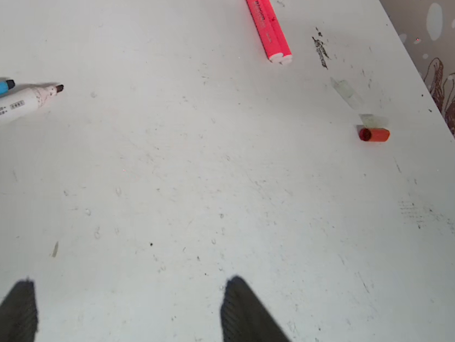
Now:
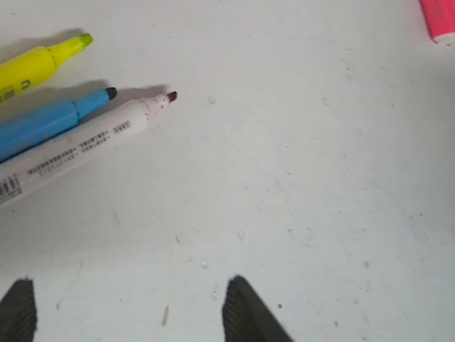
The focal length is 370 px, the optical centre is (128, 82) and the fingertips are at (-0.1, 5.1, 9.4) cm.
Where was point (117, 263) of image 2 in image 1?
[15, 209]
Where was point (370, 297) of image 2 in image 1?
[225, 239]
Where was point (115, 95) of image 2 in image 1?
[13, 86]
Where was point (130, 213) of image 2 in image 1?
[25, 172]
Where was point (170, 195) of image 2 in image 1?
[60, 161]
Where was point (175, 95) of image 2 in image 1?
[62, 87]
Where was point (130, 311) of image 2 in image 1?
[25, 245]
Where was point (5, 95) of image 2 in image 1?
out of view
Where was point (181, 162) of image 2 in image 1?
[69, 137]
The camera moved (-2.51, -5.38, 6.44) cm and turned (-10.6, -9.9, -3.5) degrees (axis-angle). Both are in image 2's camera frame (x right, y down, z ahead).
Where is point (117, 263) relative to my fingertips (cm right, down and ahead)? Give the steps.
In image 1: (15, 209)
Lens distortion: small
With the camera's turn undone = (15, 209) rotated by (10.6, 9.9, 3.5) degrees = (80, 128)
Parallax in y = 128 - 263 = -135 px
Pixels from centre = 128 - 82 = 46 px
Depth = (focal length * move down - pixels from centre * move ahead) / parallax = (370 * (-5.38) - 46 * 6.44) / (-135) = (-1990.6 - 296.24) / (-135) = -2286.84 / (-135) = 16.9 cm
Right of the camera ≈ -0.5 cm
Down from the camera ≈ 7.8 cm
Offset = (right, down, depth) - fingertips = (-0.5, 7.8, 16.9) - (-0.1, 5.1, 9.4) = (-0.4, 2.7, 7.5) cm
Is that point where the fingertips would close? no
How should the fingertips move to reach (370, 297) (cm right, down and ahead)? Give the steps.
In image 1: (225, 239)
Lens distortion: small
With the camera's turn undone = (225, 239) rotated by (10.6, 9.9, 3.5) degrees = (281, 177)
Parallax in y = 177 - 297 = -120 px
Pixels from centre = 177 - 82 = 95 px
Depth = (focal length * move down - pixels from centre * move ahead) / parallax = (370 * (-5.38) - 95 * 6.44) / (-120) = (-1990.6 - 611.8) / (-120) = -2602.4 / (-120) = 21.7 cm
Right of the camera ≈ 14.3 cm
Down from the camera ≈ 11.8 cm
Offset = (right, down, depth) - fingertips = (14.3, 11.8, 21.7) - (-0.1, 5.1, 9.4) = (14.4, 6.7, 12.3) cm
Is that point where the fingertips would close? no
